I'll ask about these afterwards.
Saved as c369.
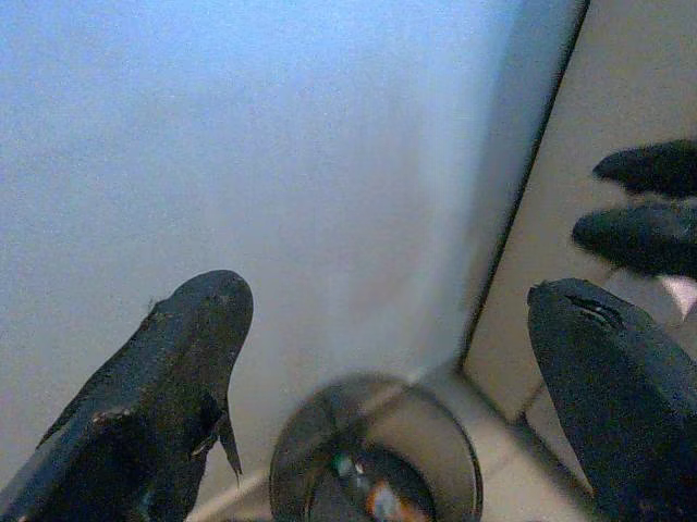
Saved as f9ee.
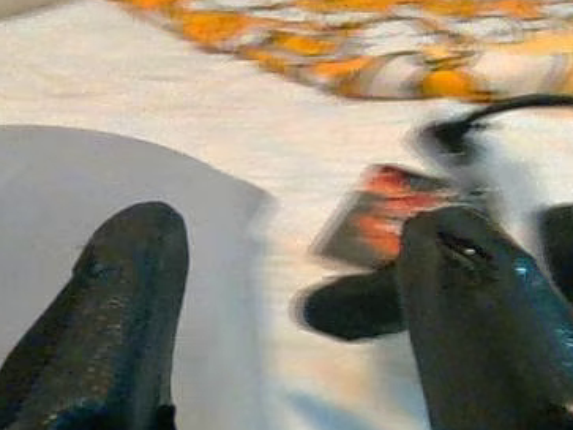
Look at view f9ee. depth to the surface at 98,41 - 931 millimetres
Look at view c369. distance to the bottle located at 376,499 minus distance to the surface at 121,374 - 602 millimetres
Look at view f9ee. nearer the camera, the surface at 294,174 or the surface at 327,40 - the surface at 294,174
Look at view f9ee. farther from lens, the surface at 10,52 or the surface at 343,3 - the surface at 343,3
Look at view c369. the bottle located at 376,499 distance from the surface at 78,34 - 673 millimetres
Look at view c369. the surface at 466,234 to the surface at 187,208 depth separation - 263 millimetres
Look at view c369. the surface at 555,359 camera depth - 89 millimetres
